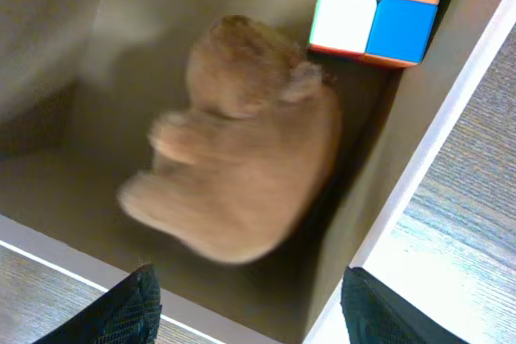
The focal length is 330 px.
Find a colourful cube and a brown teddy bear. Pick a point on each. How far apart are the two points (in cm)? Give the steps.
Colourful cube: at (370, 29), depth ≈ 14.2 cm
Brown teddy bear: at (247, 147), depth ≈ 13.6 cm
Difference across the image ≈ 7.5 cm
Depth difference = 14.2 − 13.6 = 0.6 cm
Straight-line distance = √(difference across the image² + depth difference²) = √(7.5² + 0.6²) = 7.5 cm
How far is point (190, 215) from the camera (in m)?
0.139
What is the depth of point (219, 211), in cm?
14.0
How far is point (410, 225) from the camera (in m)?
0.213
